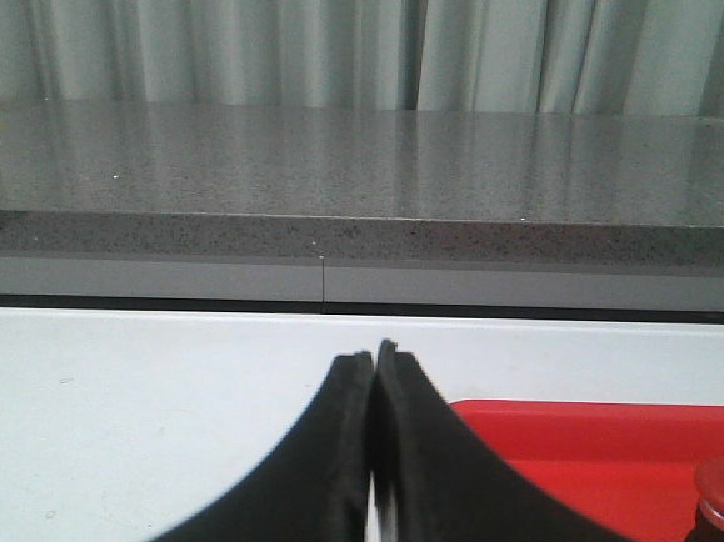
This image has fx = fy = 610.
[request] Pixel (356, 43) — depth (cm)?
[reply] approx. 111.2 cm
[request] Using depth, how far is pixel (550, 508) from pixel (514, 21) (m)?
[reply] approx. 1.114 m
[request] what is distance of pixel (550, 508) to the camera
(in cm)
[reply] approx. 6.9 cm
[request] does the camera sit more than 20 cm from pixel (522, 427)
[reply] yes
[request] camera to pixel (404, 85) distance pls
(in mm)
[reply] approx. 1122 mm
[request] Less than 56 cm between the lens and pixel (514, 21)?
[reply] no
